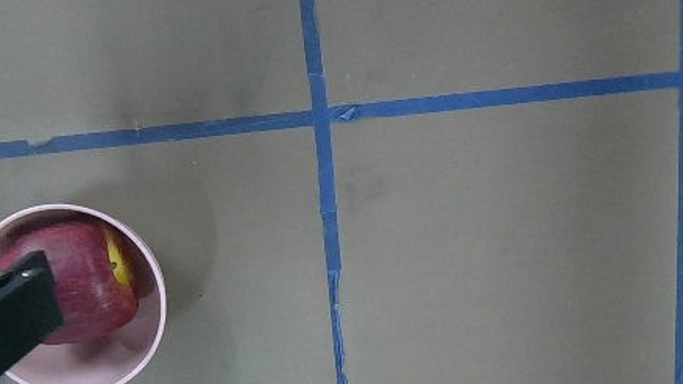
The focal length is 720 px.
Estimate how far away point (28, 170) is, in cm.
47.0
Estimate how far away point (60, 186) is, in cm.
47.2
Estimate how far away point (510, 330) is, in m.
0.498
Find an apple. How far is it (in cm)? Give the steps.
Pixel: (84, 248)
Endpoints: (57, 220), (77, 341)
Size in the image = sqrt((77 - 57)^2 + (341 - 220)^2) = 123 px
Real size: about 7.3 cm
Depth = focal length * real size / size in the image = 720 * 7.3 / 123 = 42.7 cm
